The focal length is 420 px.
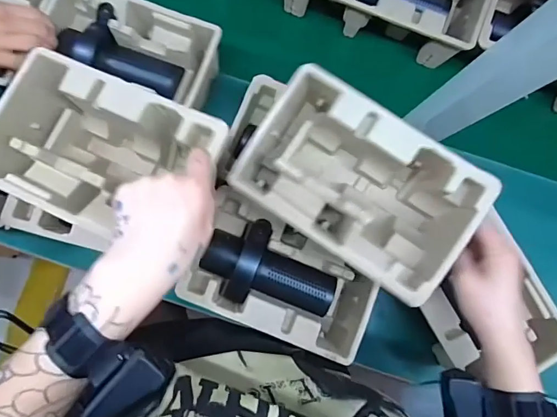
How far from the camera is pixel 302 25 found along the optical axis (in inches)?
26.25

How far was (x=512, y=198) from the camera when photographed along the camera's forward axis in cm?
94.5

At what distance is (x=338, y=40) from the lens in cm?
66.6

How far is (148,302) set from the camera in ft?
1.051

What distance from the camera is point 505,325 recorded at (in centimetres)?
41.0

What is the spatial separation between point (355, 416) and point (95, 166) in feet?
1.166

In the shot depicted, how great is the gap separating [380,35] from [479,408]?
517 mm

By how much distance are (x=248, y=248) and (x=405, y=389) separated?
0.314 meters

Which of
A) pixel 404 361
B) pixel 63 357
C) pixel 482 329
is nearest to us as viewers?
pixel 63 357

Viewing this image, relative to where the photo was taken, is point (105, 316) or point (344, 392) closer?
point (105, 316)

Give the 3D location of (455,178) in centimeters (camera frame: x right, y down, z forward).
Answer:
(16.9, -3.0, 40.9)

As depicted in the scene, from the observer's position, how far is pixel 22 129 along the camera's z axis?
1.416 ft

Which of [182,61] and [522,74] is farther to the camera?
[182,61]

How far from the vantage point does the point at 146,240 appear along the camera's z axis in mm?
321

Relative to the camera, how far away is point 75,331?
30.0 centimetres

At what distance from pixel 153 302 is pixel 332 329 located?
342 mm

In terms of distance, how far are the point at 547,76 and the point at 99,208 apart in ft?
1.294

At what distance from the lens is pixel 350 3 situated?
0.563 metres

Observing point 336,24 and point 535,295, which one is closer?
point 535,295

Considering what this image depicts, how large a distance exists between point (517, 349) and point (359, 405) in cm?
18.0

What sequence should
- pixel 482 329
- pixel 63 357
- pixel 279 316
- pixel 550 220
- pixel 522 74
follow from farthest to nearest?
pixel 550 220 > pixel 279 316 > pixel 482 329 > pixel 522 74 > pixel 63 357

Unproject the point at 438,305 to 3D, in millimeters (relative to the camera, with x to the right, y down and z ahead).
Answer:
(191, 115, 525)

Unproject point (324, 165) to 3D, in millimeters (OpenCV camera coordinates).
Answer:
(57, -55, 521)
